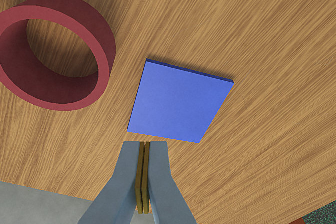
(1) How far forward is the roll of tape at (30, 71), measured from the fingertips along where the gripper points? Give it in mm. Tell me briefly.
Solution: Approx. 97 millimetres.
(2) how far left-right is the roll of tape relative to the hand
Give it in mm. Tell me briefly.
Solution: Maybe 117 millimetres left.
